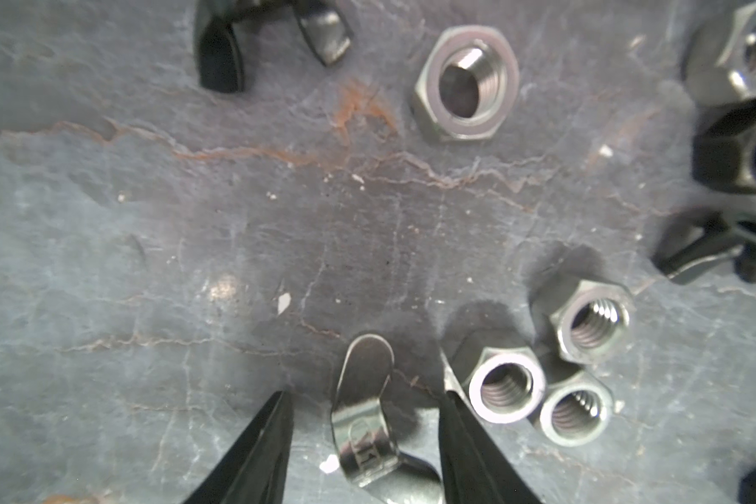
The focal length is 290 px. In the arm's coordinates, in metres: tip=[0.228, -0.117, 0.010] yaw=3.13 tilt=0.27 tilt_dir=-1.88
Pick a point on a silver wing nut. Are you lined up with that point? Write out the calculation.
Silver wing nut: pixel (368, 419)
Spot straight below the gripper: (360, 408)
Error right in the image ≈ 0.002 m
Error up in the image ≈ 0.000 m
Image right, in the arm's axes = (cos(yaw), sin(yaw)) = (cos(3.13), sin(3.13)) = (-1.000, 0.012)
Image up, in the arm's axes = (-sin(yaw), cos(yaw)) = (-0.012, -1.000)
Move = error right · image right + error up · image up = 0.002 · (-1.000, 0.012) + 0.000 · (-0.012, -1.000) = (-0.002, 0.000) m
Goal = tip + move = (0.228, -0.117) + (-0.002, 0.000) = (0.226, -0.117) m
Length of the move = √((-0.002)² + 0.000²) = 0.002 m
Lined up (within 0.02 m)? 0.002 < 0.02, so yes
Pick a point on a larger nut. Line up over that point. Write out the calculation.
Larger nut: pixel (465, 83)
Spot straight below the gripper: (360, 408)
Error right in the image ≈ 0.030 m
Error up in the image ≈ 0.094 m
Image right, in the arm's axes = (cos(yaw), sin(yaw)) = (cos(3.13), sin(3.13)) = (-1.000, 0.012)
Image up, in the arm's axes = (-sin(yaw), cos(yaw)) = (-0.012, -1.000)
Move = error right · image right + error up · image up = 0.030 · (-1.000, 0.012) + 0.094 · (-0.012, -1.000) = (-0.031, -0.094) m
Goal = tip + move = (0.228, -0.117) + (-0.031, -0.094) = (0.197, -0.211) m
Length of the move = √((-0.031)² + (-0.094)²) = 0.099 m
Lined up already (within 0.02 m)? 0.099 ≥ 0.02, so no
